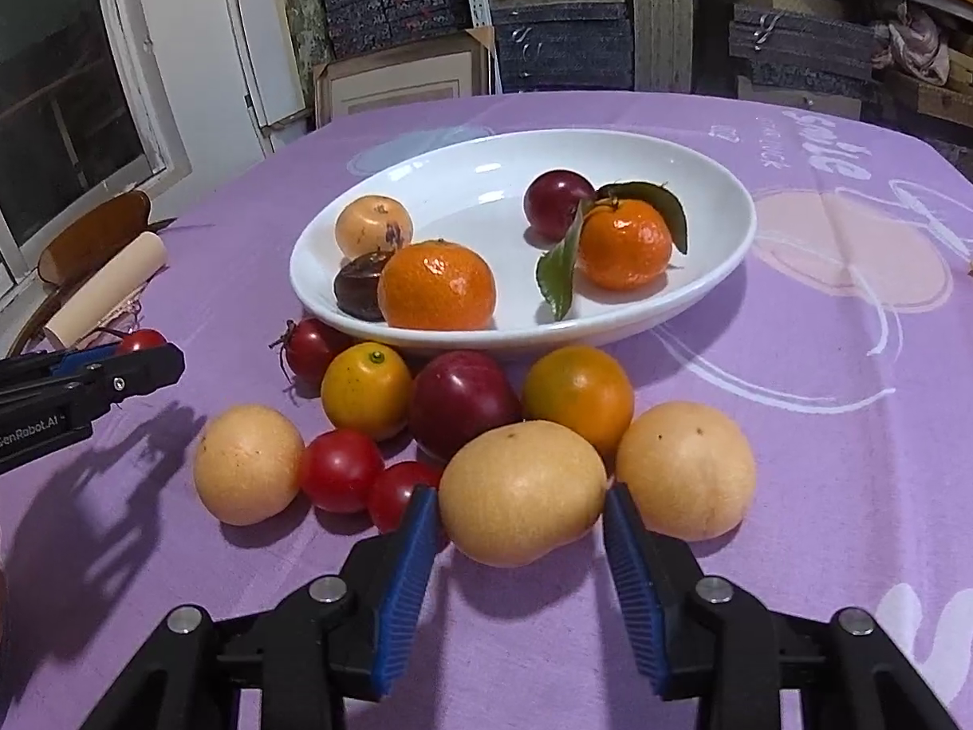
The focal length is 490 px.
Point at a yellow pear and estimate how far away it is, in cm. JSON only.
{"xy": [523, 494], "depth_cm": 11.6}
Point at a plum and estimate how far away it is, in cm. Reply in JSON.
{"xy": [465, 404], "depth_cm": 15.4}
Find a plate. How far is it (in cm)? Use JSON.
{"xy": [718, 211], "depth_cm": 24.6}
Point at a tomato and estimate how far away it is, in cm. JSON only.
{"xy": [140, 340], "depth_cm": 16.3}
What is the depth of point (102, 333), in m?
0.296
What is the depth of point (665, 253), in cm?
20.8
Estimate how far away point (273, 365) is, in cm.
23.8
